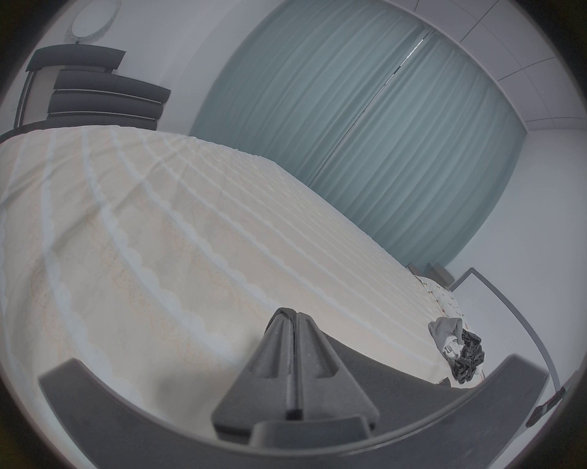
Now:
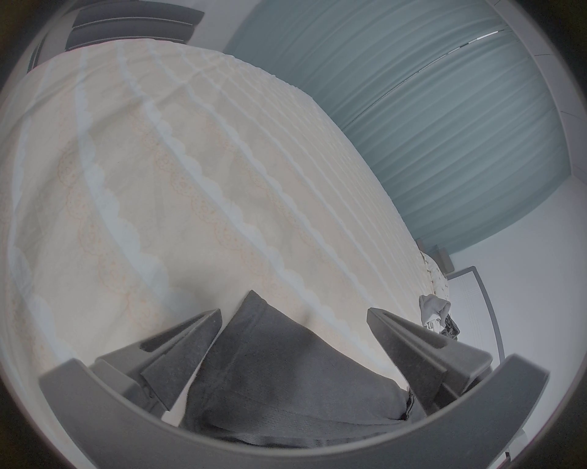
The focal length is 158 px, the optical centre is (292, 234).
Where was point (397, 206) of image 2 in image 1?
[379, 241]
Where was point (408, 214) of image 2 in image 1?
[392, 244]
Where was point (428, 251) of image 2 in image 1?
[423, 272]
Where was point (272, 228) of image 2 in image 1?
[239, 329]
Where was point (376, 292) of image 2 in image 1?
[376, 351]
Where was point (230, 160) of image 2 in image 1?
[187, 263]
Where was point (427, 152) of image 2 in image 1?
[391, 183]
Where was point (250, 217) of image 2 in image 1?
[213, 325]
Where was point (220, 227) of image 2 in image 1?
[183, 343]
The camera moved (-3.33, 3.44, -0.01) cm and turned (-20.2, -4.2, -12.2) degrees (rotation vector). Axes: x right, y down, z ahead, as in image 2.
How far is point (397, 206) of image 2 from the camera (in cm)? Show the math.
In image 1: (379, 241)
Lens distortion: too large to triangulate
Estimated depth ≈ 136.3 cm
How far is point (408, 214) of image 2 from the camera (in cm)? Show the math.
In image 1: (392, 244)
Lens distortion: too large to triangulate
Estimated depth ≈ 135.1 cm
